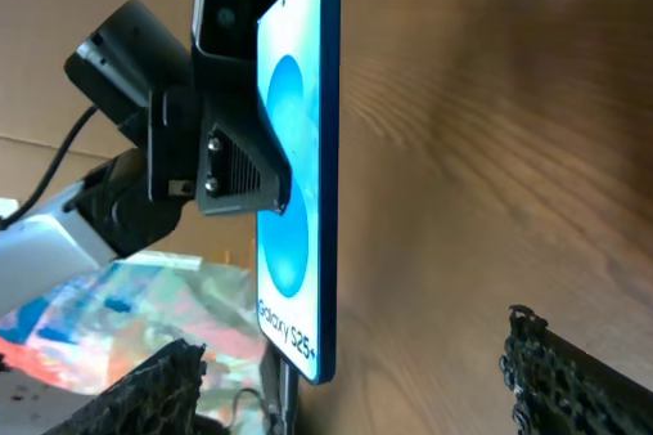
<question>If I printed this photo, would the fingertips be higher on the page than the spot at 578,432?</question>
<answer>Yes.</answer>
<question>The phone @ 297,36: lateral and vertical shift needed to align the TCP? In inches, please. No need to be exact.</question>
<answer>Left: 1 in; up: 3 in.</answer>
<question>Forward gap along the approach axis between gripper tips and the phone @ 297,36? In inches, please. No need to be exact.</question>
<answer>4 in.</answer>
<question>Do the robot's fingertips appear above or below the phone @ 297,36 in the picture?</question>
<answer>Below.</answer>
